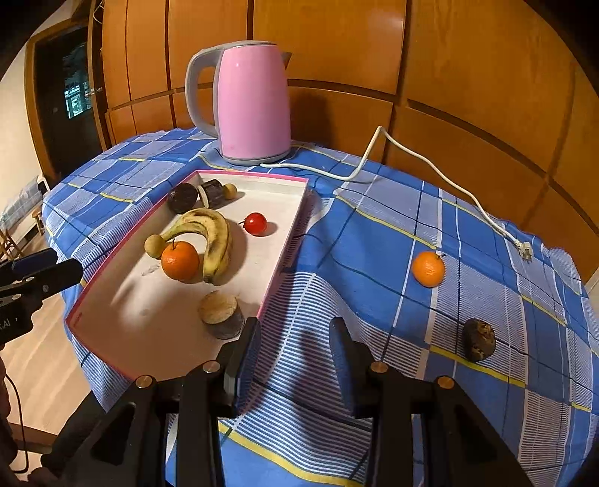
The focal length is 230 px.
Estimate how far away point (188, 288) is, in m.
0.209
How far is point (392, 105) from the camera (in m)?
0.364
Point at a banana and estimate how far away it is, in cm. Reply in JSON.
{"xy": [206, 222], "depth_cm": 24.0}
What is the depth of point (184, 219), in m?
0.256
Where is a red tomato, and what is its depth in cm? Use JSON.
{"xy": [254, 224], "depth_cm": 25.2}
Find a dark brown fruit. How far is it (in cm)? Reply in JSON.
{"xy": [477, 335], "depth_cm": 16.6}
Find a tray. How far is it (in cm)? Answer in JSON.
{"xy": [138, 318], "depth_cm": 18.1}
